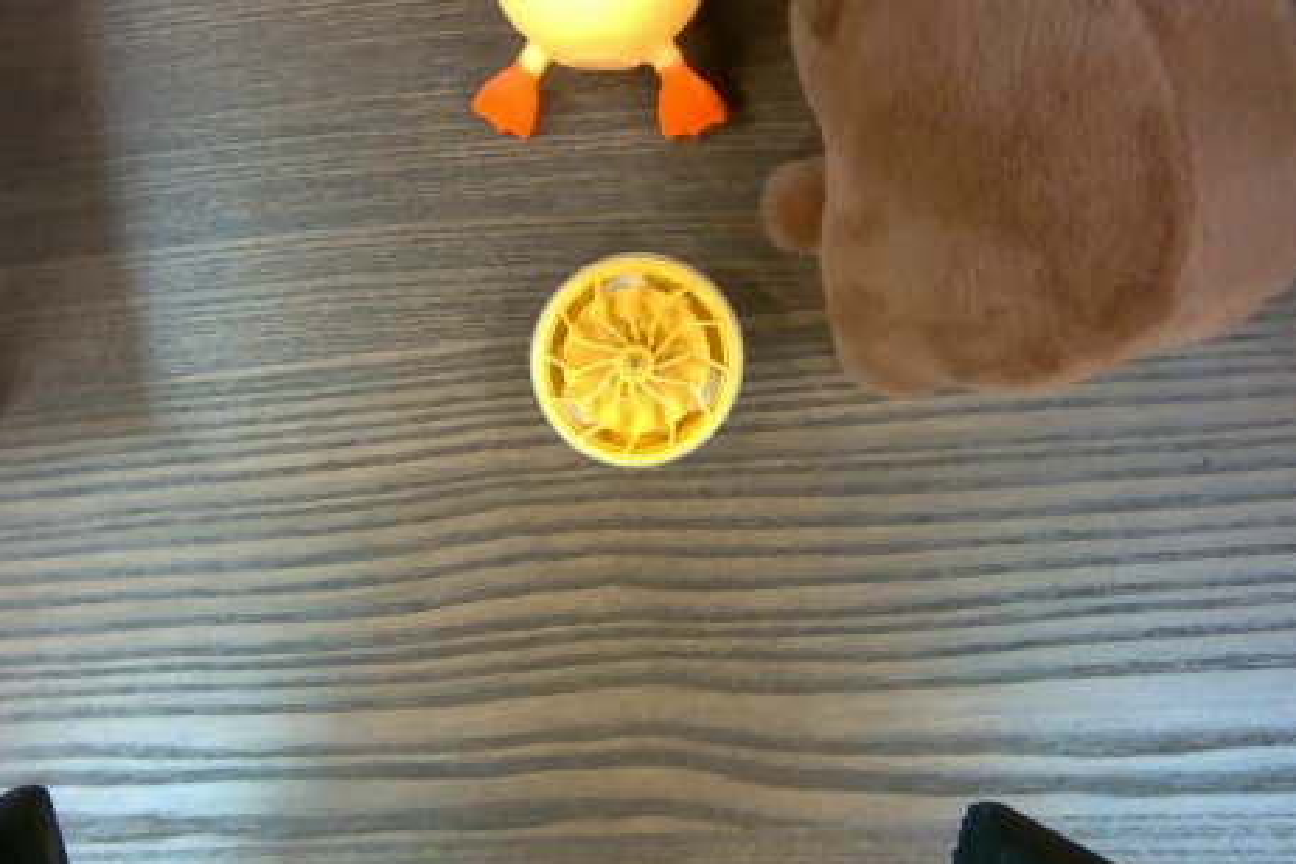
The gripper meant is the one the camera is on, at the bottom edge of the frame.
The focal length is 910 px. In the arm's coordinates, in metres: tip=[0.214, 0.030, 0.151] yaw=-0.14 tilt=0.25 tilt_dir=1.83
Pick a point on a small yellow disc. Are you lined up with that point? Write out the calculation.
Small yellow disc: pixel (638, 332)
Going straight down, the gripper lands at: (582, 511)
Offset right in the picture ≈ 0.013 m
Offset up in the picture ≈ 0.049 m
Picture right, in the arm's axes = (cos(yaw), sin(yaw)) = (cos(-0.14), sin(-0.14)) = (0.990, -0.140)
Picture up, in the arm's axes = (-sin(yaw), cos(yaw)) = (0.140, 0.990)
Move = offset right * picture right + offset up * picture up = 0.013 * (0.990, -0.140) + 0.049 * (0.140, 0.990) = (0.020, 0.047) m
Target = tip + move = (0.214, 0.030) + (0.020, 0.047) = (0.234, 0.077) m
Distance to move = sqrt(0.020^2 + 0.047^2) = 0.051 m
Lined up (within 0.02 m)? 0.051 >= 0.02, so no
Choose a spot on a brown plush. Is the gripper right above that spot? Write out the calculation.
Brown plush: pixel (1064, 197)
Going straight down, the gripper lands at: (582, 511)
Offset right in the picture ≈ 0.084 m
Offset up in the picture ≈ 0.075 m
Picture right, in the arm's axes = (cos(yaw), sin(yaw)) = (cos(-0.14), sin(-0.14)) = (0.990, -0.140)
Picture up, in the arm's axes = (-sin(yaw), cos(yaw)) = (0.140, 0.990)
Move = offset right * picture right + offset up * picture up = 0.084 * (0.990, -0.140) + 0.075 * (0.140, 0.990) = (0.094, 0.062) m
Target = tip + move = (0.214, 0.030) + (0.094, 0.062) = (0.308, 0.092) m
Distance to move = sqrt(0.094^2 + 0.062^2) = 0.113 m
Lined up (within 0.02 m)? 0.113 >= 0.02, so no
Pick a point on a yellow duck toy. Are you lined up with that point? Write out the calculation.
Yellow duck toy: pixel (576, 43)
Going straight down, the gripper lands at: (582, 511)
Offset right in the picture ≈ -0.002 m
Offset up in the picture ≈ 0.113 m
Picture right, in the arm's axes = (cos(yaw), sin(yaw)) = (cos(-0.14), sin(-0.14)) = (0.990, -0.140)
Picture up, in the arm's axes = (-sin(yaw), cos(yaw)) = (0.140, 0.990)
Move = offset right * picture right + offset up * picture up = -0.002 * (0.990, -0.140) + 0.113 * (0.140, 0.990) = (0.014, 0.112) m
Target = tip + move = (0.214, 0.030) + (0.014, 0.112) = (0.228, 0.142) m
Distance to move = sqrt(0.014^2 + 0.112^2) = 0.113 m
Lined up (within 0.02 m)? 0.113 >= 0.02, so no
